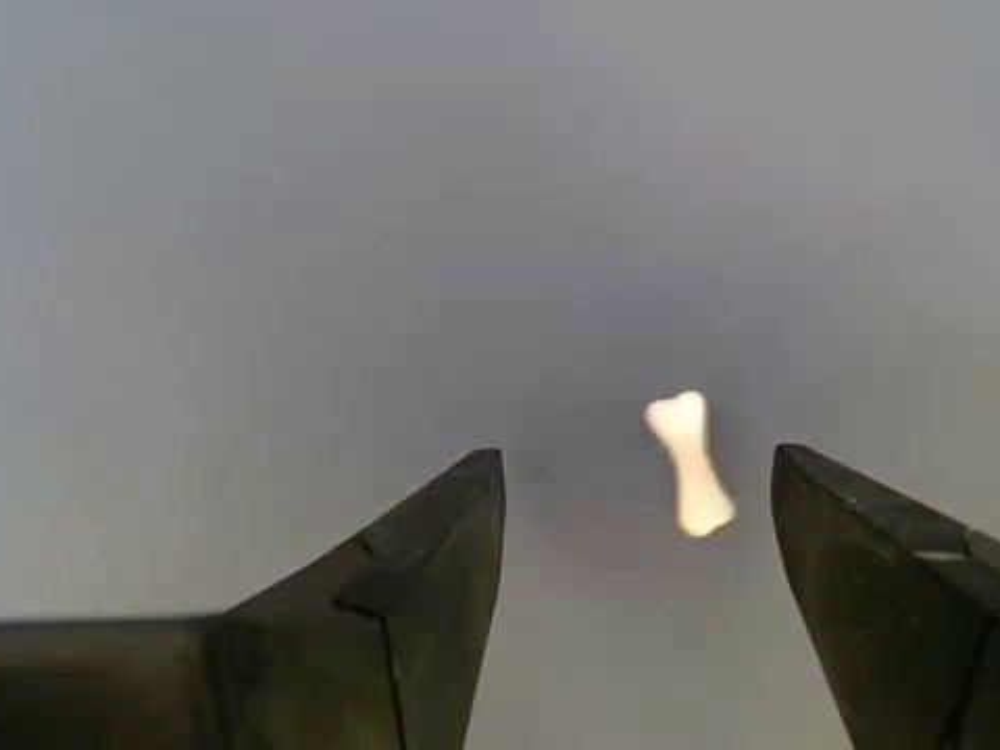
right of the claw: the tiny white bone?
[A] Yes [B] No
[A]
